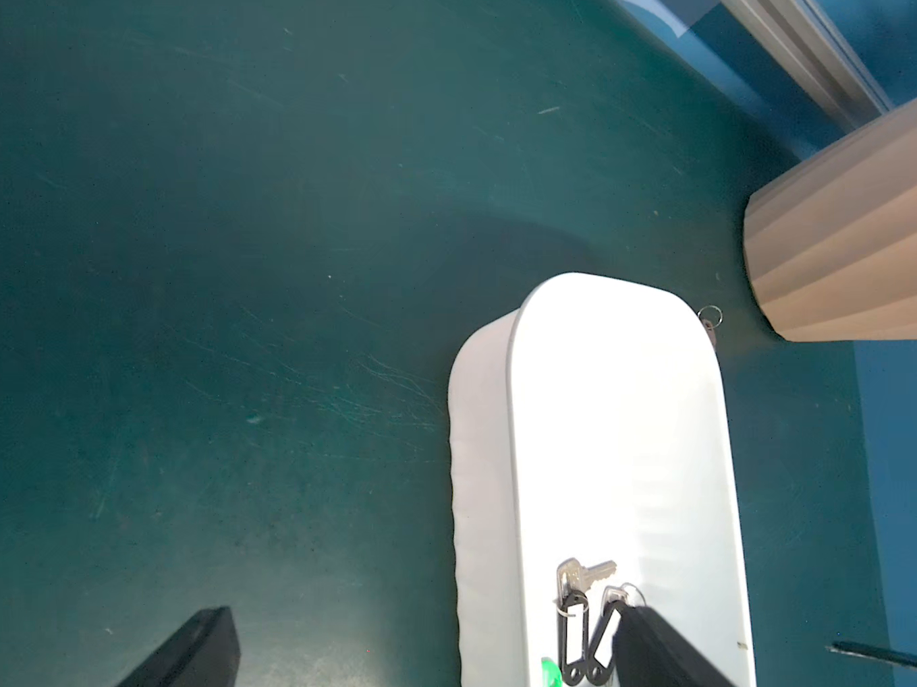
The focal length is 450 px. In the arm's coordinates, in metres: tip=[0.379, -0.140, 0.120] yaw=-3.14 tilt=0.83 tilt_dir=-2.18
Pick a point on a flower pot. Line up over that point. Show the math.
Flower pot: at (913, 235)
Going straight down, the gripper lands at: (287, 521)
Offset right in the picture ~ 0.389 m
Offset up in the picture ~ 0.159 m
Picture right, in the arm's axes = (cos(yaw), sin(yaw)) = (cos(-3.14), sin(-3.14)) = (-1.000, -0.002)
Picture up, in the arm's axes = (-sin(yaw), cos(yaw)) = (0.002, -1.000)
Move = offset right * picture right + offset up * picture up = 0.389 * (-1.000, -0.002) + 0.159 * (0.002, -1.000) = (-0.389, -0.160) m
New position = tip + move = (0.379, -0.140) + (-0.389, -0.160) = (-0.010, -0.300) m
Distance to move = sqrt((-0.389)**2 + (-0.160)**2) = 0.421 m
Lined up already (within 0.02 m)? 0.421 >= 0.02, so no
